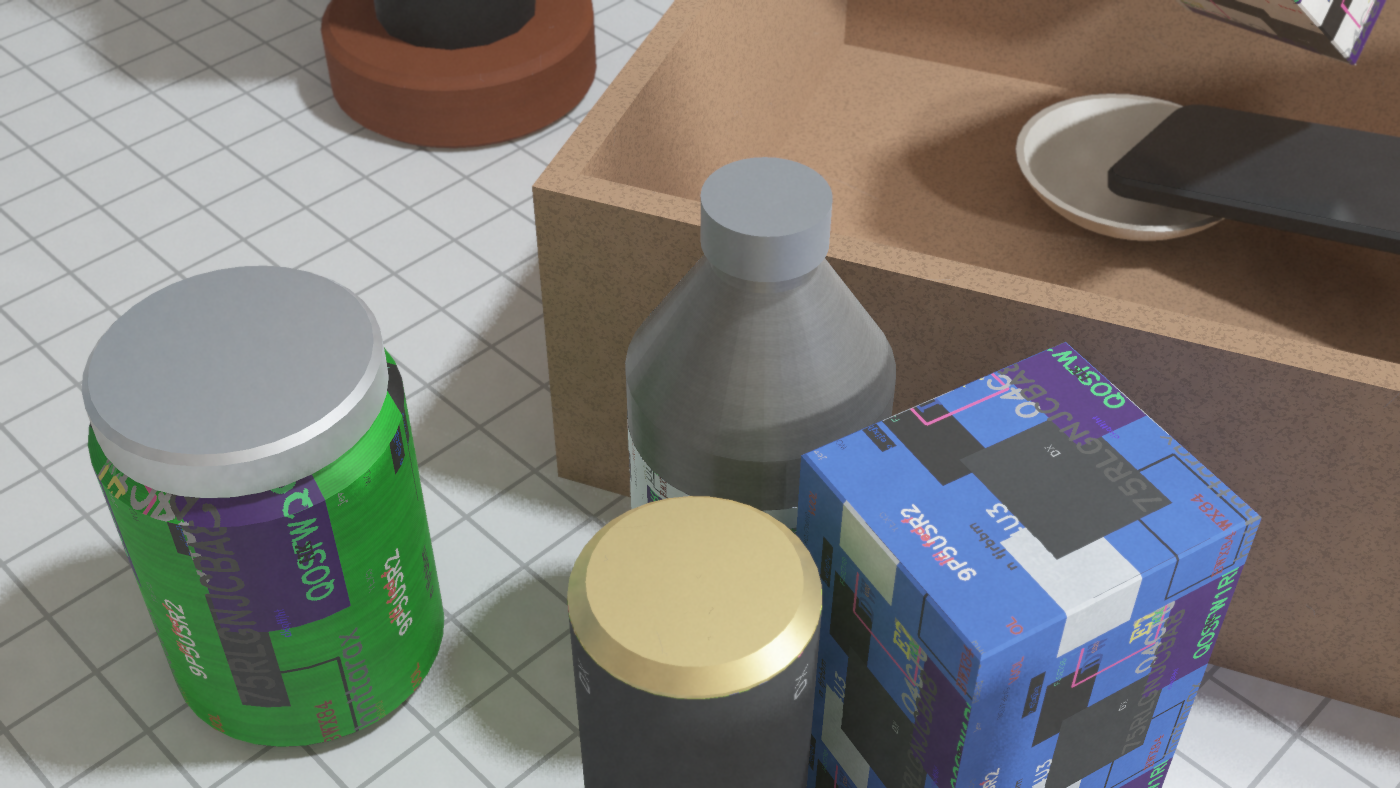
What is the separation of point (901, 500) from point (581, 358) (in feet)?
0.55

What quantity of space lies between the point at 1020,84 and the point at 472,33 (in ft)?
0.79

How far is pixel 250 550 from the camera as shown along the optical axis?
0.39 metres

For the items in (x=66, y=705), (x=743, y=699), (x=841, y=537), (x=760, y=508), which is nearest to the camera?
(x=743, y=699)

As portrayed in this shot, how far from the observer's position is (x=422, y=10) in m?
0.65

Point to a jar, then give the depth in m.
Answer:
[268,500], 0.384 m

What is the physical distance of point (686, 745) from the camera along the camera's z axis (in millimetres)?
322

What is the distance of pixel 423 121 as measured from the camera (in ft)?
2.15

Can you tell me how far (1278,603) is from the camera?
0.45 meters

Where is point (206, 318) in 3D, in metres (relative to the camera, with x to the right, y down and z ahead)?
(-0.127, -0.019, 0.407)

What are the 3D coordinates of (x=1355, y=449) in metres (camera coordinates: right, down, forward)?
(0.167, 0.014, 0.403)

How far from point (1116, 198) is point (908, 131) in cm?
9.4

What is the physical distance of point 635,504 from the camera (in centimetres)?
41.5

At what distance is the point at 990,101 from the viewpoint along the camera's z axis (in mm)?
687

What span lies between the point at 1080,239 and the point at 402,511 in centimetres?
31.5

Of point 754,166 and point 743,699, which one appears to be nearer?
point 743,699

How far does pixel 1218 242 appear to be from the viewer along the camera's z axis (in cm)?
61.7

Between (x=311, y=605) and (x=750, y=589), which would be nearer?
(x=750, y=589)
